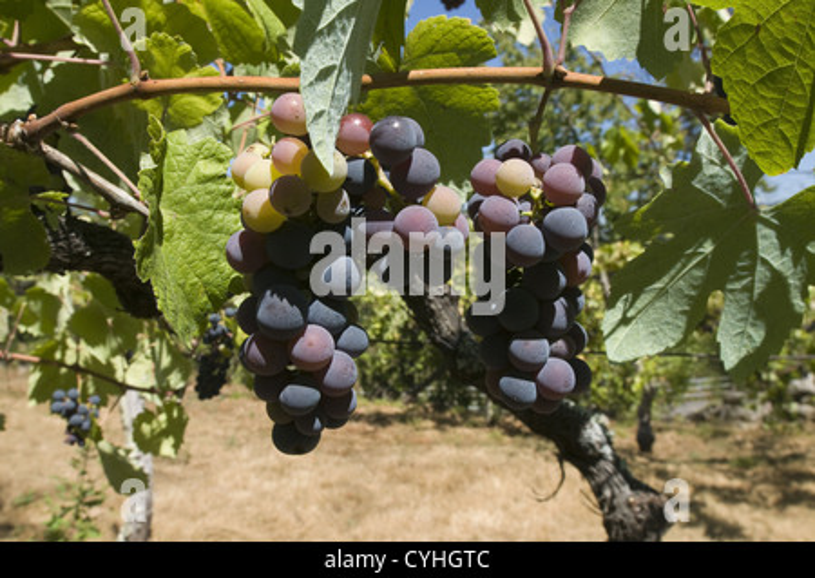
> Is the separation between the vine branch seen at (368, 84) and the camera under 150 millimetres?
Nope.
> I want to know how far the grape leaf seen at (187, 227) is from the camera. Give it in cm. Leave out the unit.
33.3
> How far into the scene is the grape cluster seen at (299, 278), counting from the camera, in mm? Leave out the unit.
317
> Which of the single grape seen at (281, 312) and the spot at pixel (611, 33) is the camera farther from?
spot at pixel (611, 33)
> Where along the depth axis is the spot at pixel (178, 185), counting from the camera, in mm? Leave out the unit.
333
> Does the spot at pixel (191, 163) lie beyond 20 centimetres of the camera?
Yep.
